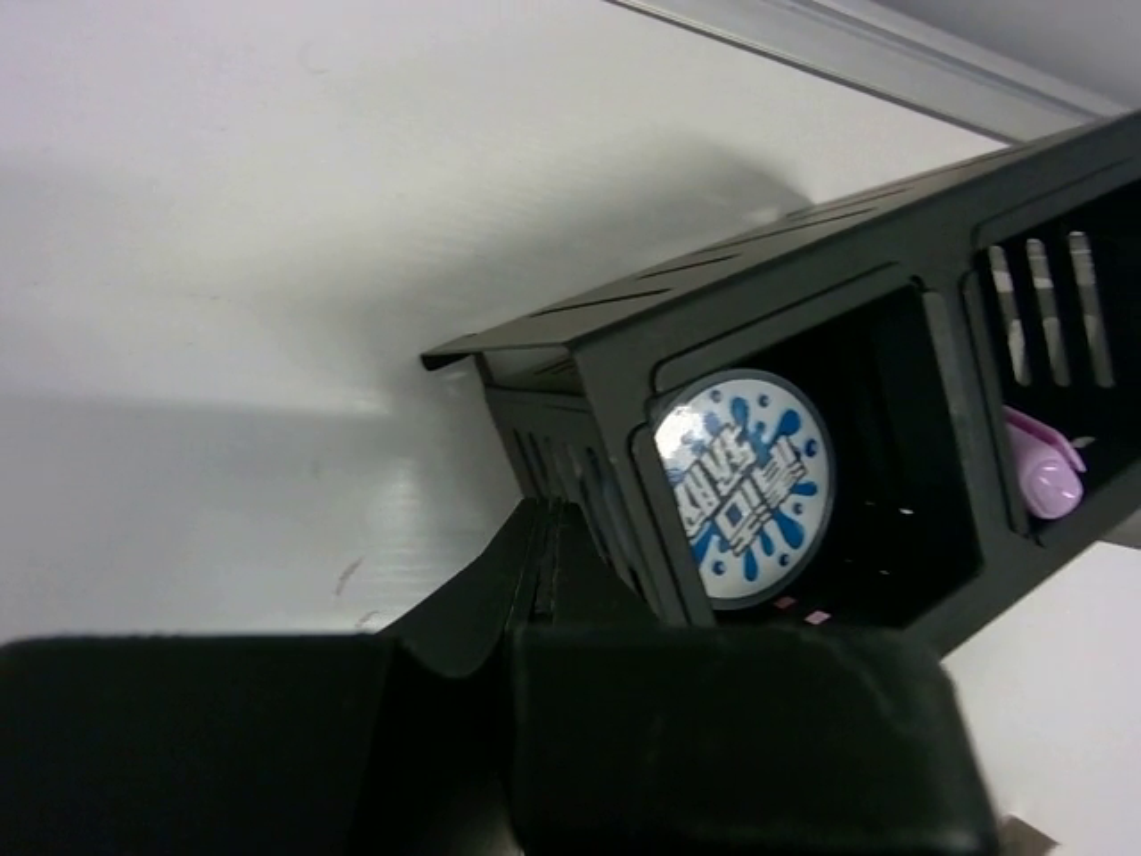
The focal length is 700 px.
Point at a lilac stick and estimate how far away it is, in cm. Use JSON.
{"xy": [1043, 471], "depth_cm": 17.7}
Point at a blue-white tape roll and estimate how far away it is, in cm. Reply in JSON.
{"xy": [742, 489], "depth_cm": 18.0}
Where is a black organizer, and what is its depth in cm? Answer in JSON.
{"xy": [587, 357], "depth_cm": 12.4}
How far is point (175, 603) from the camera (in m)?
0.21
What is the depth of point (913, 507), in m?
0.18
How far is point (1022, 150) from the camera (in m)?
0.19
